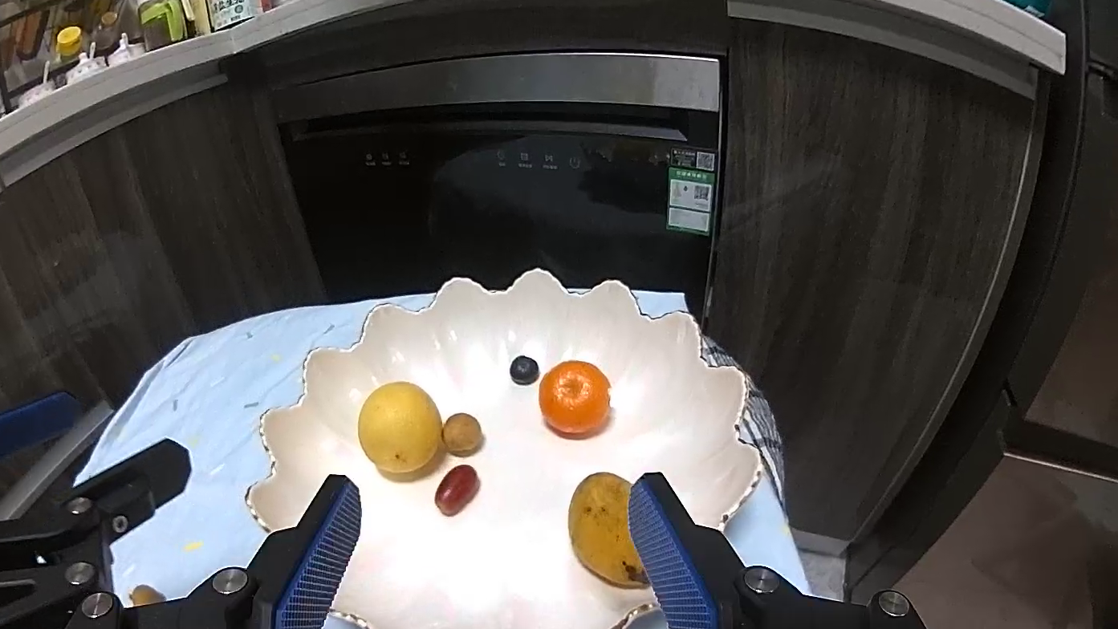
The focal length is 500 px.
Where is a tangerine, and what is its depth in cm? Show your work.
Pixel: (573, 390)
Opposite edges: (574, 361), (574, 434)
Apparent size = 434 - 361 = 73 px
Physical size ≈ 4.7 cm
Depth = focal length · physical size / apparent size = 500 · 4.7 / 73 = 32.2 cm
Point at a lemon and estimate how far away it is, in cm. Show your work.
Pixel: (399, 422)
Opposite edges: (399, 381), (399, 472)
Apparent size = 472 - 381 = 91 px
Physical size ≈ 5.6 cm
Depth = focal length · physical size / apparent size = 500 · 5.6 / 91 = 30.8 cm
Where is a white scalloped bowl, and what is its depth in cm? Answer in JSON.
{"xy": [484, 582], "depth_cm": 24.8}
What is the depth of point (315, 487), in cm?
28.4
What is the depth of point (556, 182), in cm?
49.8
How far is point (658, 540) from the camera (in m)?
0.095
